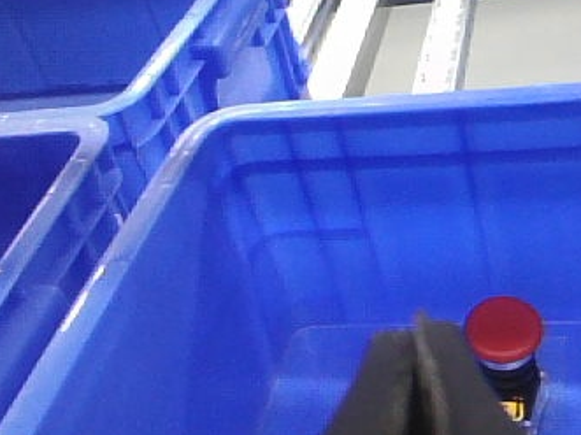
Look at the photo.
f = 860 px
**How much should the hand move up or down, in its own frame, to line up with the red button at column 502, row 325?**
down by 146 mm

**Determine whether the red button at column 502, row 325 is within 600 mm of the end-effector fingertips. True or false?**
true

